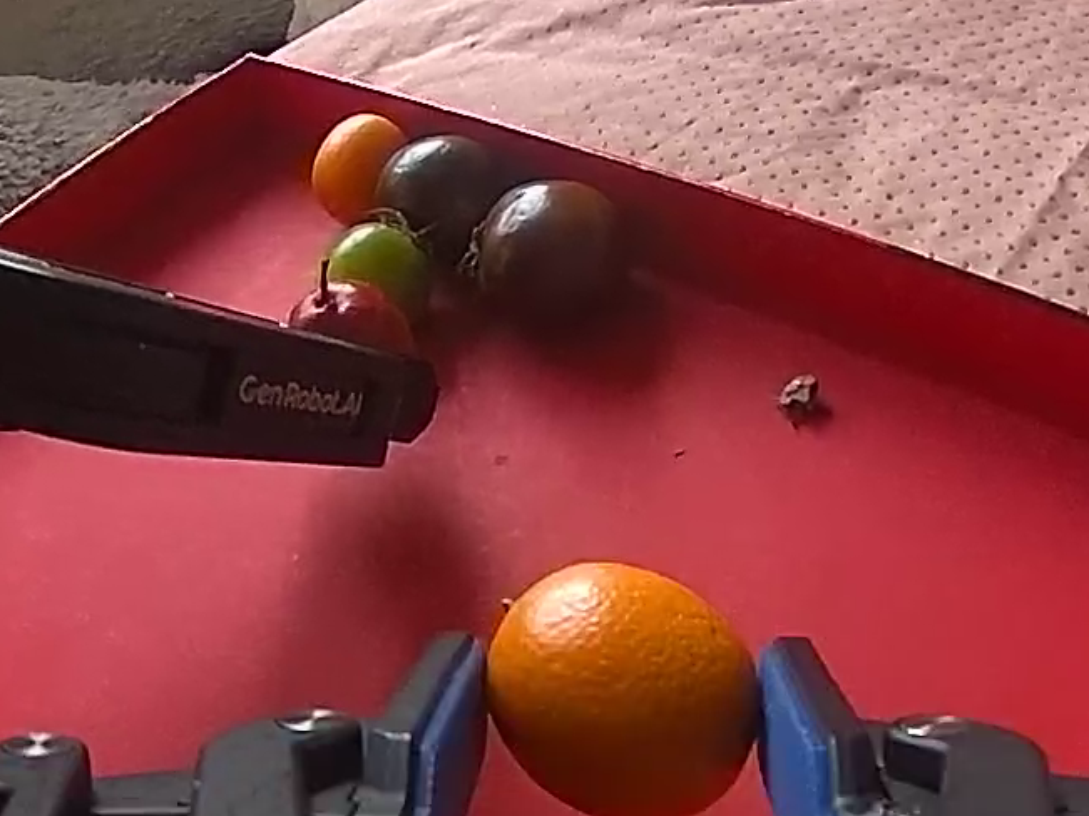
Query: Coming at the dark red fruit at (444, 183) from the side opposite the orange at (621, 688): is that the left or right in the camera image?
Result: Left
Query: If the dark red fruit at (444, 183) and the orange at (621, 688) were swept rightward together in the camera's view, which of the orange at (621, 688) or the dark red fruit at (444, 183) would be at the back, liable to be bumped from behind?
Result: The dark red fruit
